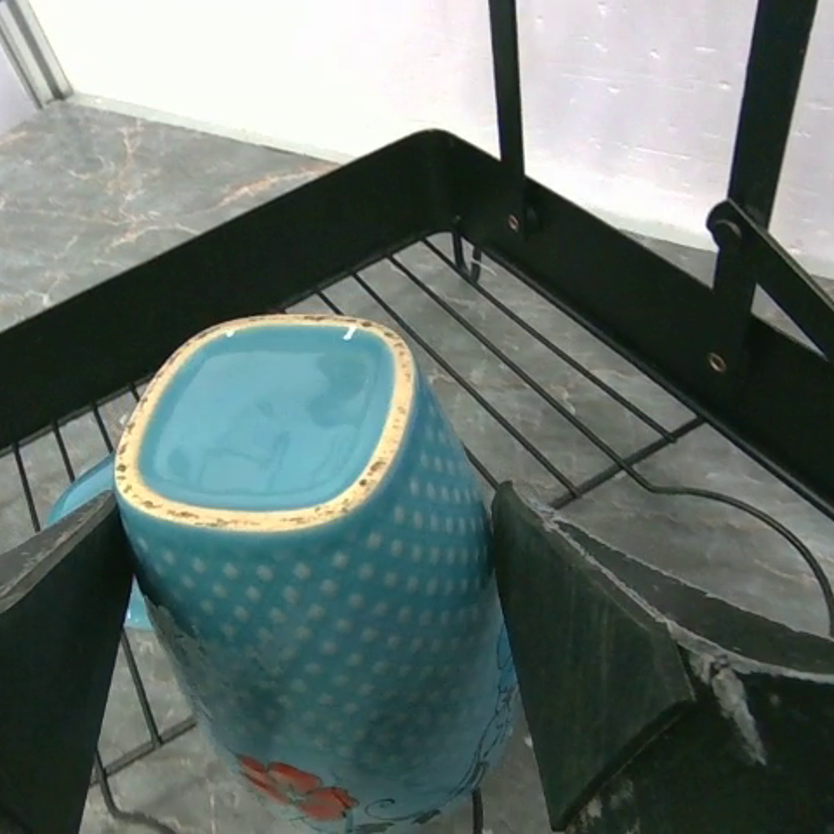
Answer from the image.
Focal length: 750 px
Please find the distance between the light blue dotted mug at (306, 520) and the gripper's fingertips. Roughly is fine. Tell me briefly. 0.04 m, roughly.
